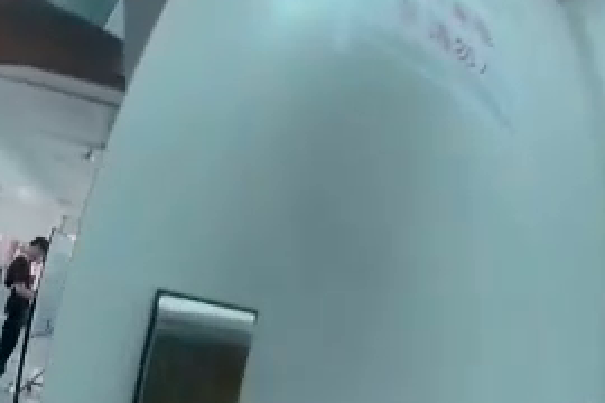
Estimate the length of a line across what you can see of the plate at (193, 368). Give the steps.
Physical size ≈ 6.5 cm
Opposite edges: (142, 363), (240, 384)
Size in the image = √((240 − 142)² + (384 − 363)²) = 100 px
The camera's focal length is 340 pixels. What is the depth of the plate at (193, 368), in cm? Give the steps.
Depth = focal length × physical size ÷ size in the image = 340 × 6.5 ÷ 100 = 22.1 cm
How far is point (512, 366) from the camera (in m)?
0.319
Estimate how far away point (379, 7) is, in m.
0.305
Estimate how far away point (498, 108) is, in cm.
35.9
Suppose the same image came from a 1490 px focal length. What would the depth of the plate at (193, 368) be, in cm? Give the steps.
Depth = focal length × physical size ÷ size in the image = 1490 × 6.5 ÷ 100 = 96.8 cm
